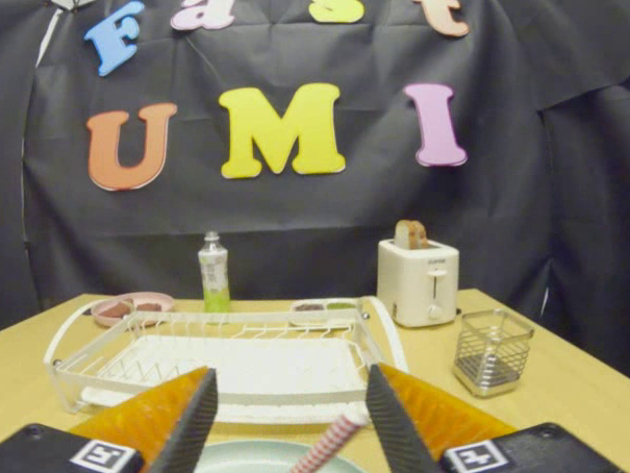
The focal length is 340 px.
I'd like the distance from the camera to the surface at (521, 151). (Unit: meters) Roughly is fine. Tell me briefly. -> Measured from the camera, the surface at (521, 151) is 0.94 meters away.
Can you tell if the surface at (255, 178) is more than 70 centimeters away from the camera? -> yes
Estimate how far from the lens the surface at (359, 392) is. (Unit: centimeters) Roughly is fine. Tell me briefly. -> From the viewpoint of this photo, the surface at (359, 392) is 29 centimeters away.
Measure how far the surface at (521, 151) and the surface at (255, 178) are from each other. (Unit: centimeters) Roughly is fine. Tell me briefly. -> As the crow flies, the surface at (521, 151) to the surface at (255, 178) is 87 centimeters.
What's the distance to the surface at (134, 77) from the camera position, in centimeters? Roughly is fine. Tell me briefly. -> Seen from the camera, the surface at (134, 77) lies at a depth of 84 centimeters.
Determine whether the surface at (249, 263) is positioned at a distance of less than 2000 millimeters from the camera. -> yes
